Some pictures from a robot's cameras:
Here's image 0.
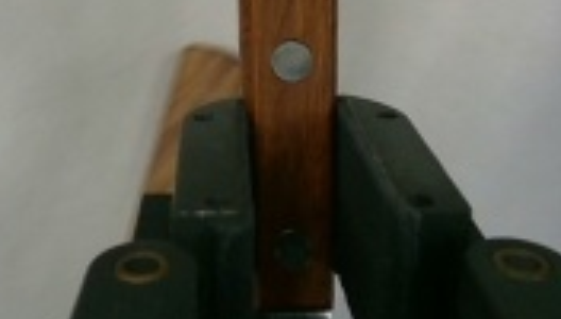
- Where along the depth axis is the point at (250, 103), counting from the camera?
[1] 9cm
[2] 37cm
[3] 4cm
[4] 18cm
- 1
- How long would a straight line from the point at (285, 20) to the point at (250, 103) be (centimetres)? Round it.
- 1cm
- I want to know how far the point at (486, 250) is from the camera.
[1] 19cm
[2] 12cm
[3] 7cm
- 3
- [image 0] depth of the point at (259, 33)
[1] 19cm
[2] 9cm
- 2
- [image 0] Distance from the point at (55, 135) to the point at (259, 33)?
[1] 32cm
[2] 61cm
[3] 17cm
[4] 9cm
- 4
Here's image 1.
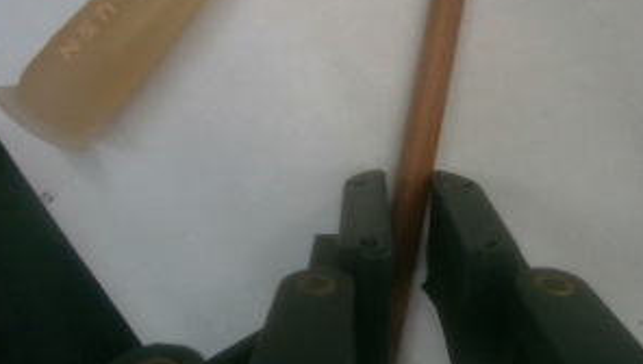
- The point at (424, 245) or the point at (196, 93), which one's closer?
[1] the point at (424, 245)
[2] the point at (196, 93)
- 1
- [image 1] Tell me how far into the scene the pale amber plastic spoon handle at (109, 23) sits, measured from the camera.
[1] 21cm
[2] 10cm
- 2
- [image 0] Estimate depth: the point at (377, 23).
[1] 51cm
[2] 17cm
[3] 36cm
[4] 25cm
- 2
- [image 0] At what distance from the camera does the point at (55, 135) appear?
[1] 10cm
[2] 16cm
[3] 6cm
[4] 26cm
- 2
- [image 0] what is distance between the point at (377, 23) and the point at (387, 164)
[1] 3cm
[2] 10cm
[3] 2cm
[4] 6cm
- 2
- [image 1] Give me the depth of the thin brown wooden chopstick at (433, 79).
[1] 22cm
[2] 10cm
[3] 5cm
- 2
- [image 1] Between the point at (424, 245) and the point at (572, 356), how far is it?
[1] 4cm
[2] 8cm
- 1
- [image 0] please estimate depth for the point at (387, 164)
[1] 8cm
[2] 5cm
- 1
